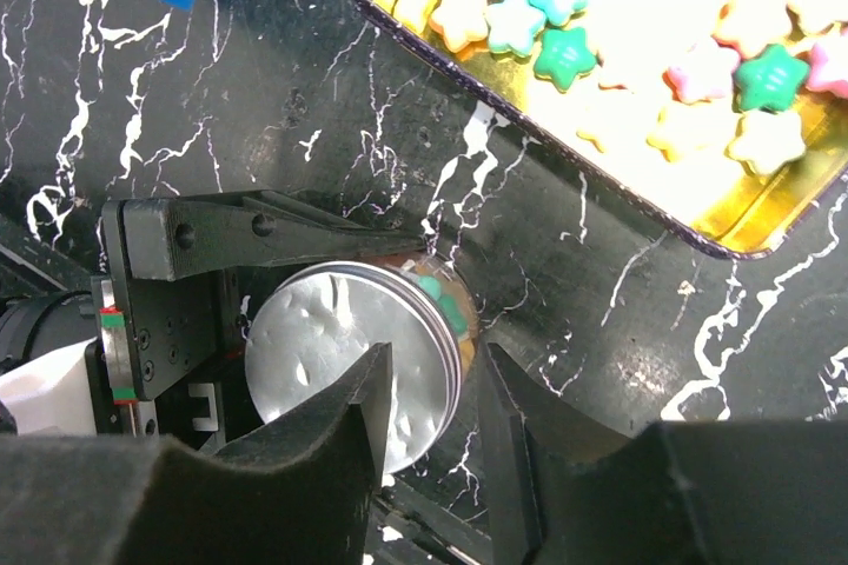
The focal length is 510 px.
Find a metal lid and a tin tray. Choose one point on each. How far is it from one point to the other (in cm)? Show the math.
Metal lid: pixel (346, 305), depth ~ 18.2 cm
Tin tray: pixel (731, 211), depth ~ 20.4 cm
Gap across the image ~ 15.5 cm
Depth gap = 20.4 - 18.2 = 2.2 cm
Distance = sqrt(gap across the image**2 + depth gap**2) = sqrt(15.5**2 + 2.2**2) = 15.7 cm
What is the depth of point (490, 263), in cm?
23.6
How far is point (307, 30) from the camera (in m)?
0.232
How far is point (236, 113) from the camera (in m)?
0.249
